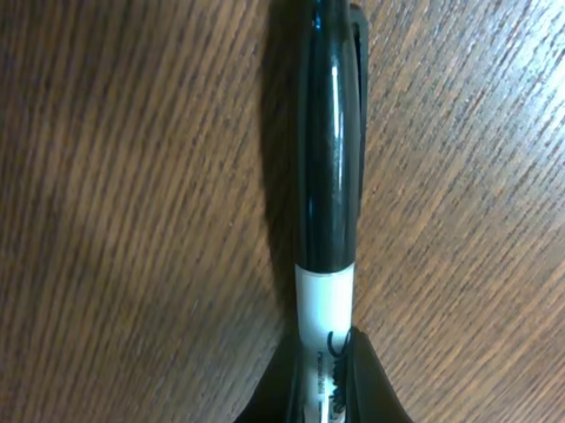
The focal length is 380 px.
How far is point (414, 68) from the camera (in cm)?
7.2
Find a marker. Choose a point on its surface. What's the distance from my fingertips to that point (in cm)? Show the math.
Where the fingertips would meet: pixel (325, 350), depth ≈ 9.5 cm
Marker: pixel (333, 58), depth ≈ 6.5 cm
Ahead = object depth − fingertip depth = 6.5 − 9.5 = -3.0 cm
Right of the fingertips ≈ 0.1 cm
Down from the fingertips ≈ -6.1 cm
Distance = √(ahead² + right² + down²) = √((-3.0)² + 0.1² + (-6.1)²) = 6.8 cm
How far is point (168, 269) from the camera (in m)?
0.089
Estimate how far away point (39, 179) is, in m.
0.081
